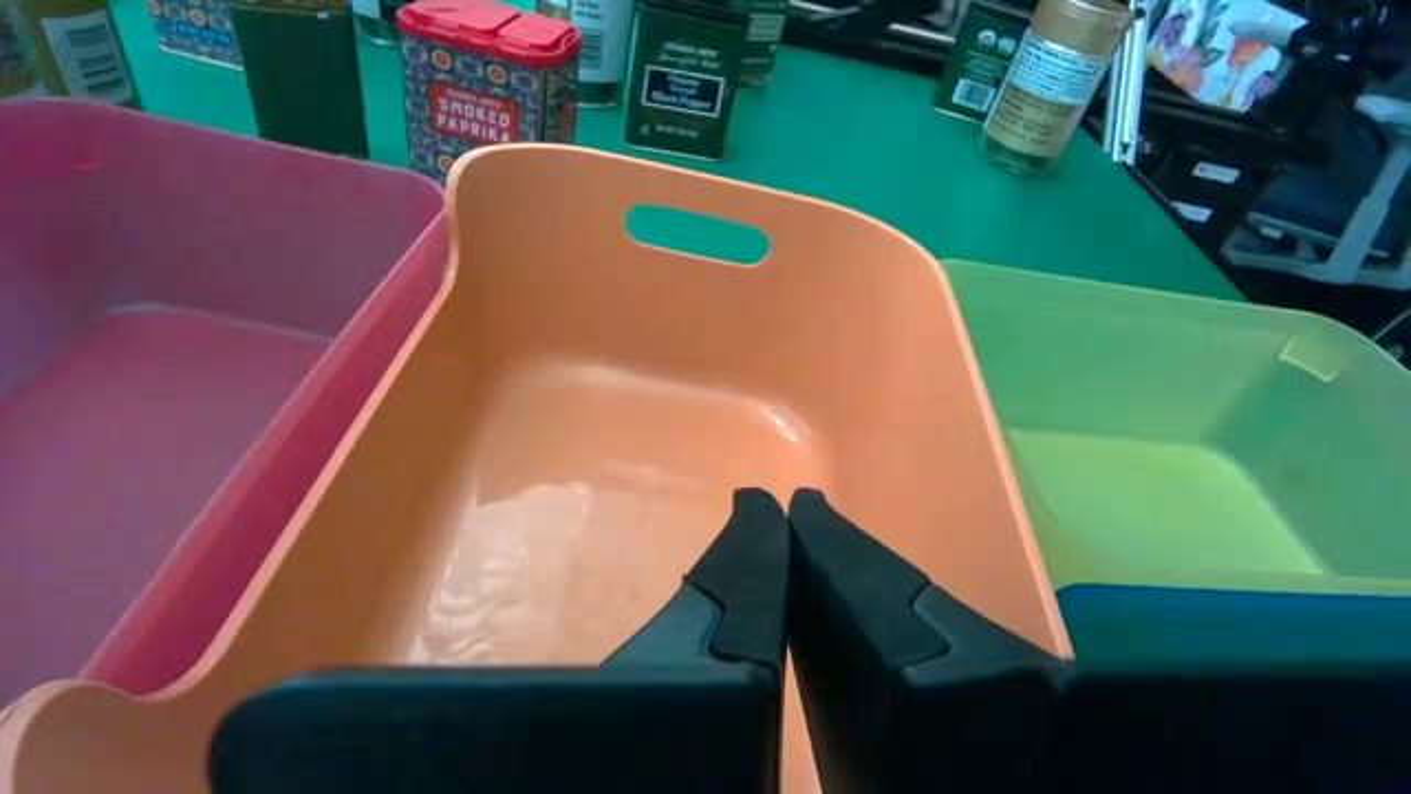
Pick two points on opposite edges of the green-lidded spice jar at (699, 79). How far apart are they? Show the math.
Physical span: about 6.0 cm
Edge pixels: (631, 70), (738, 85)
Span in the image = sqrt((738 - 631)^2 + (85 - 70)^2) = 108 px
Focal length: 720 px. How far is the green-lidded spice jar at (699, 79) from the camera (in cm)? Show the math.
Depth = focal length * physical span / span in the image = 720 * 6.0 / 108 = 40.0 cm
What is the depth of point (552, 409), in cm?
23.7
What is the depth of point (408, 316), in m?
0.187
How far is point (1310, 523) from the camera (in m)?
0.278
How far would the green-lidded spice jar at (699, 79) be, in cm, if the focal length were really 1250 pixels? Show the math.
Depth = focal length * physical span / span in the image = 1250 * 6.0 / 108 = 69.4 cm
